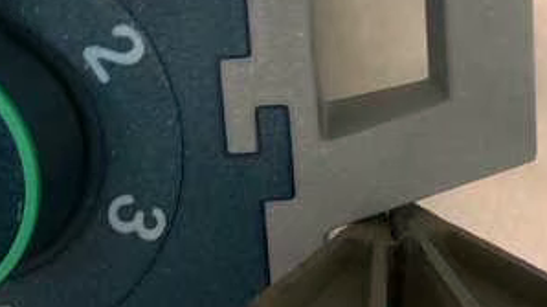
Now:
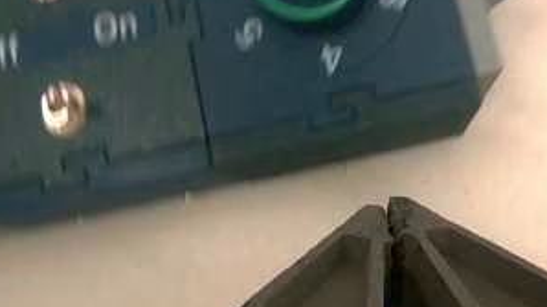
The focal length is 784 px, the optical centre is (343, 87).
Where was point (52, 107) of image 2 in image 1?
out of view
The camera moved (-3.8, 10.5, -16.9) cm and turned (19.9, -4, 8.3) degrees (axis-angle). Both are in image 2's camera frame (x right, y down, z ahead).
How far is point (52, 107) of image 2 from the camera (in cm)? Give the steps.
Match in image 1: out of view, so can't triangulate
Depth by eye: about 28.8 cm
